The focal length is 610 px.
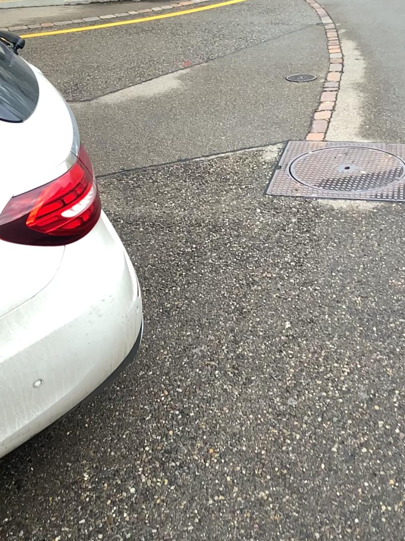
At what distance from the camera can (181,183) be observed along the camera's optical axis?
353 centimetres

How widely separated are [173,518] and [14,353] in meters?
0.66

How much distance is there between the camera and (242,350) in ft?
7.42

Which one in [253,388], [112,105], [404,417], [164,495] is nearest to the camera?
[164,495]

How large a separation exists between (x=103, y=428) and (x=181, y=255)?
41.3 inches

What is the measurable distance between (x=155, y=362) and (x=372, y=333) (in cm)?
81

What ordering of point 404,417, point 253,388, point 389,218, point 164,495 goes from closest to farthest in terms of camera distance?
1. point 164,495
2. point 404,417
3. point 253,388
4. point 389,218

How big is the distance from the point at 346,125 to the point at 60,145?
121 inches

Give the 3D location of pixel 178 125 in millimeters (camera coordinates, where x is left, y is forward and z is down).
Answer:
(166, 4277, -1019)

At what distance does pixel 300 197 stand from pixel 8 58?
6.35 feet

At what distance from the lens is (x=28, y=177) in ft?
4.51

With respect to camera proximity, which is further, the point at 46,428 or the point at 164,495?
the point at 46,428

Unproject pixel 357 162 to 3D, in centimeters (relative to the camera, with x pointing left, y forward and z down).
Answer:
(-92, 359, -64)

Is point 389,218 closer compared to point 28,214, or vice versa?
point 28,214

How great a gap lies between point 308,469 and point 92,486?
0.63 m

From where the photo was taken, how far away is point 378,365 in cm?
214

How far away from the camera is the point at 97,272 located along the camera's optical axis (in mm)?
1523

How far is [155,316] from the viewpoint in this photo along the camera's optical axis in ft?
8.12

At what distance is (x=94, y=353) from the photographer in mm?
1593

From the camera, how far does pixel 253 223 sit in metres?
3.07

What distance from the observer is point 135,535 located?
167 cm

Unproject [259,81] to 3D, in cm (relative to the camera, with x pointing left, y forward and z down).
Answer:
(-46, 490, -153)

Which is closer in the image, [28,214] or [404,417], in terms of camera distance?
[28,214]
